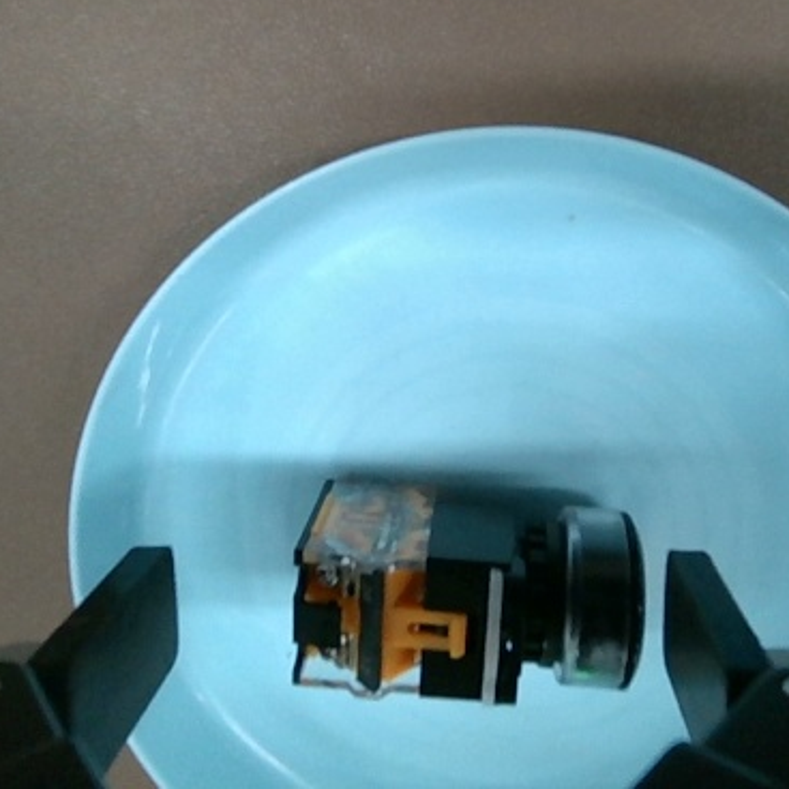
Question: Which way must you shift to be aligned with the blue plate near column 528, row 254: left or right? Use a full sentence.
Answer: To bring the tool in line with the blue plate near column 528, row 254, nudge it right.

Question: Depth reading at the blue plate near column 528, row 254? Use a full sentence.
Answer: The distance between the lens and the blue plate near column 528, row 254 is 16.7cm.

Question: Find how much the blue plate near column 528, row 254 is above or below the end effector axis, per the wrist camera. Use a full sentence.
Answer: For the arm to point straight at the blue plate near column 528, row 254, its up/down shift in the gripper's own frame is 6.8cm up.

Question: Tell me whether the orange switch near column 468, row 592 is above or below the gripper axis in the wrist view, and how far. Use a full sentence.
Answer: Relative to where the jaws point in the wrist view, the orange switch near column 468, row 592 is 0.5cm up.

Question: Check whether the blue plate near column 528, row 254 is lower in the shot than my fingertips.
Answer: No.

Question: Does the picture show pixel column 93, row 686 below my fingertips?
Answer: Yes.

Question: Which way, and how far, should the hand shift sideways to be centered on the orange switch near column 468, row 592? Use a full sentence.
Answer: Taken left-right from the claw, the orange switch near column 468, row 592 is located 1.0cm to the right.

